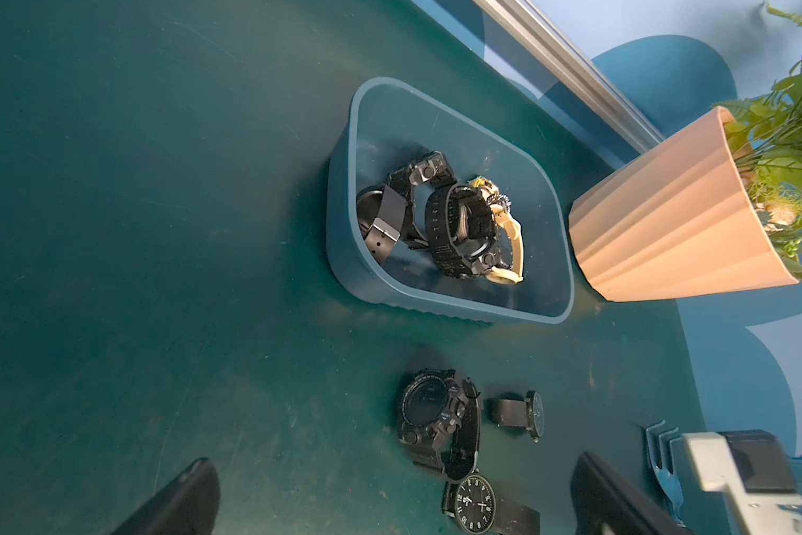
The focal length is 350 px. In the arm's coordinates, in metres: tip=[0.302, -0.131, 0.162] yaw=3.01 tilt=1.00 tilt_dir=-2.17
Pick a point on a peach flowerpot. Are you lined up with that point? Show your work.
Peach flowerpot: at (666, 231)
Going straight down, the gripper lands at: (250, 423)
Offset right in the picture: about 0.377 m
Offset up in the picture: about 0.171 m
Picture right, in the arm's axes = (cos(yaw), sin(yaw)) = (cos(3.01), sin(3.01)) = (-0.991, 0.131)
Picture up, in the arm's axes = (-sin(yaw), cos(yaw)) = (-0.131, -0.991)
Move = offset right * picture right + offset up * picture up = 0.377 * (-0.991, 0.131) + 0.171 * (-0.131, -0.991) = (-0.396, -0.120) m
New position = tip + move = (0.302, -0.131) + (-0.396, -0.120) = (-0.094, -0.251) m
Distance to move = sqrt((-0.396)^2 + (-0.120)^2) = 0.414 m
Lined up (within 0.02 m)? 0.414 >= 0.02, so no
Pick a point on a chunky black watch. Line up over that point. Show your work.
Chunky black watch: at (515, 413)
Going straight down, the gripper lands at: (250, 423)
Offset right in the picture: about 0.215 m
Offset up in the picture: about 0.002 m
Picture right, in the arm's axes = (cos(yaw), sin(yaw)) = (cos(3.01), sin(3.01)) = (-0.991, 0.131)
Picture up, in the arm's axes = (-sin(yaw), cos(yaw)) = (-0.131, -0.991)
Move = offset right * picture right + offset up * picture up = 0.215 * (-0.991, 0.131) + 0.002 * (-0.131, -0.991) = (-0.213, 0.026) m
New position = tip + move = (0.302, -0.131) + (-0.213, 0.026) = (0.089, -0.105) m
Distance to move = sqrt((-0.213)^2 + 0.026^2) = 0.215 m
Lined up before moving (within 0.02 m)? 0.215 >= 0.02, so no
